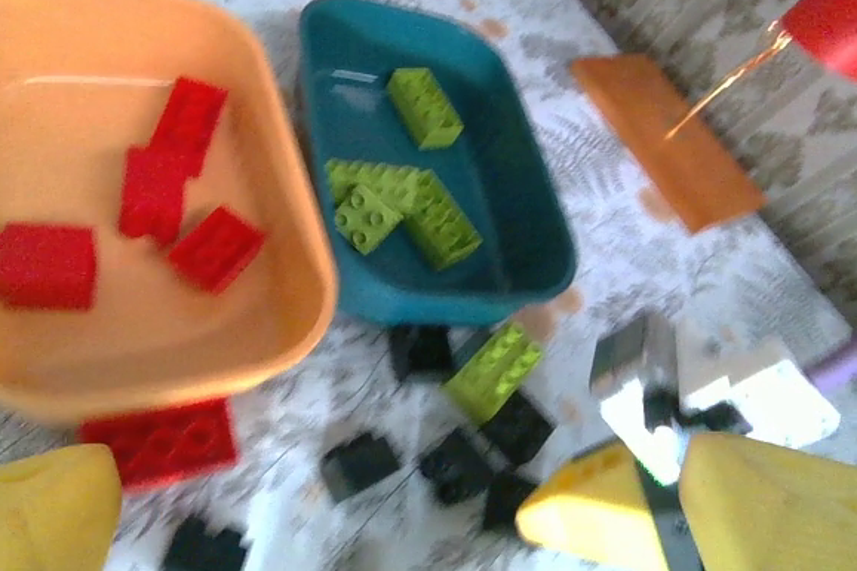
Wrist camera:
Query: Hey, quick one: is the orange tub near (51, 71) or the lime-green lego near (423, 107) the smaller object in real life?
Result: lime-green lego
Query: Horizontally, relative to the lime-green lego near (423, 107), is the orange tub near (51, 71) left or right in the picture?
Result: left
